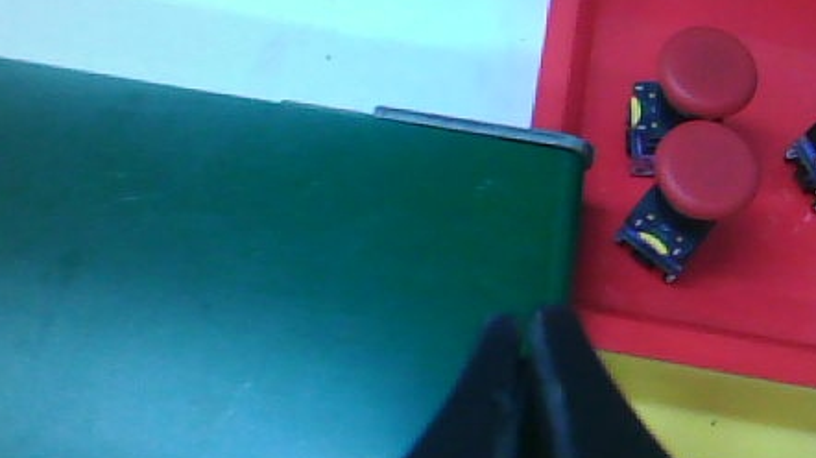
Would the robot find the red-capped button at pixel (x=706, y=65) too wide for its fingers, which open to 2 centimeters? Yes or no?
yes

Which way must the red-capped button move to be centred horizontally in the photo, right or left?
left

